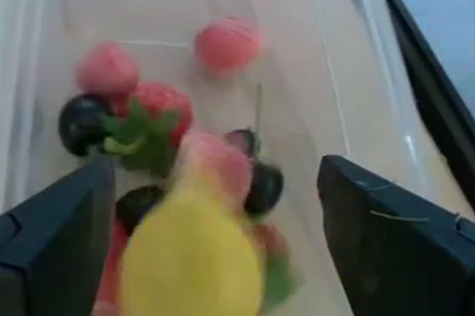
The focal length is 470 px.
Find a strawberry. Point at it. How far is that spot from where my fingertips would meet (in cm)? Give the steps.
Where the fingertips would meet: pixel (220, 179), depth ≈ 11.0 cm
Strawberry: pixel (107, 68), depth ≈ 19.6 cm
Ahead = object depth - fingertip depth = 19.6 - 11.0 = 8.6 cm
Right of the fingertips ≈ -3.9 cm
Down from the fingertips ≈ -3.1 cm
Total distance = √(ahead² + right² + down²) = √(8.6² + (-3.9)² + (-3.1)²) = 9.9 cm
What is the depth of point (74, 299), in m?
0.077
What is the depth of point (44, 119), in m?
0.201
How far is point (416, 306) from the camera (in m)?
0.070
